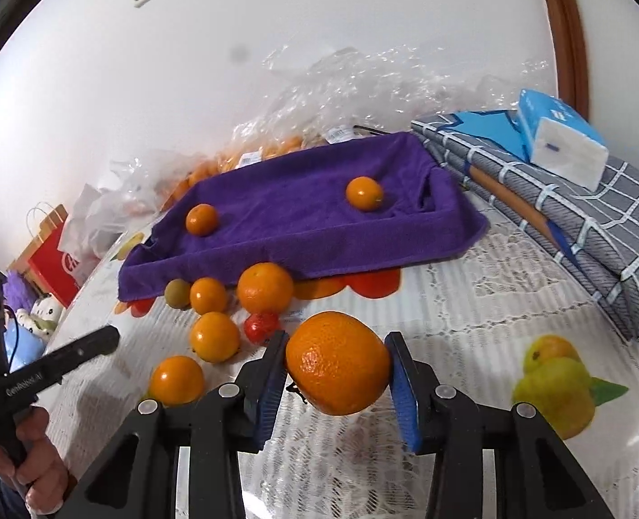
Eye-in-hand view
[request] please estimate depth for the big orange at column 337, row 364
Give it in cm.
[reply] 9.4cm or so.
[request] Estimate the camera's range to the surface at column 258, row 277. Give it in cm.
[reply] It's about 18.7cm away.
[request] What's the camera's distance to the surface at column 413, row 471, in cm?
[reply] Approximately 9.2cm.
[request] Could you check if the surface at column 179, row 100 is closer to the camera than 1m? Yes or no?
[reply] yes
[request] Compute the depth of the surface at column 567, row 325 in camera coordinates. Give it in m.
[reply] 0.114m from the camera.
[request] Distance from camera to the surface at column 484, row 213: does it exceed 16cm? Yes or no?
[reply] yes
